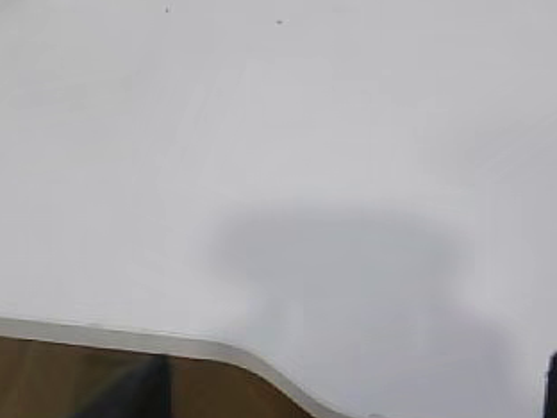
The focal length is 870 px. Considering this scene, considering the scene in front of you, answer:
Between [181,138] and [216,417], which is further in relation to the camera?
[216,417]

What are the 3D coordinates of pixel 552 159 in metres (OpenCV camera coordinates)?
(0.123, -0.022, 0.386)

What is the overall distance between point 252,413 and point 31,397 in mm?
296

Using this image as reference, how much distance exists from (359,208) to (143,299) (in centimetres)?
9.8

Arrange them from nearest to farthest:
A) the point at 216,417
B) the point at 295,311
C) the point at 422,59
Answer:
the point at 295,311, the point at 422,59, the point at 216,417

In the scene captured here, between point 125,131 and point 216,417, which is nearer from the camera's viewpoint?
point 125,131

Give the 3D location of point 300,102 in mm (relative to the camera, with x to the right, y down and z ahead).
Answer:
(11, -49, 410)

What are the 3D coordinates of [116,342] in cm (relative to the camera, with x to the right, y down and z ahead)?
(-6.3, 5.3, 35.3)

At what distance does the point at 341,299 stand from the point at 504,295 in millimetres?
66

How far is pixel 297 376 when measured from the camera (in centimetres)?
33.2

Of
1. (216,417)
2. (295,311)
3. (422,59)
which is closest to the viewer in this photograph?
(295,311)

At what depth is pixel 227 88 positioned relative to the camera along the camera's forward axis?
0.417m

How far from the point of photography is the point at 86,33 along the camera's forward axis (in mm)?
440

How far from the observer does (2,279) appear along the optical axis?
360mm

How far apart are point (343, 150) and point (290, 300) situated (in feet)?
0.263

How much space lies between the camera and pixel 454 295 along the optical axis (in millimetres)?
348

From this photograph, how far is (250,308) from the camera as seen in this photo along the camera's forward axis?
0.349 metres

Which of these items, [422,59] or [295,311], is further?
[422,59]

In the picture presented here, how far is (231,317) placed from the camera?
34.7cm

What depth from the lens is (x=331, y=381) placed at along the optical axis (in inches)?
12.99

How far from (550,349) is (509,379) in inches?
0.86

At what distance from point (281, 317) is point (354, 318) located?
0.029 meters

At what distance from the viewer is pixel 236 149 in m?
0.395
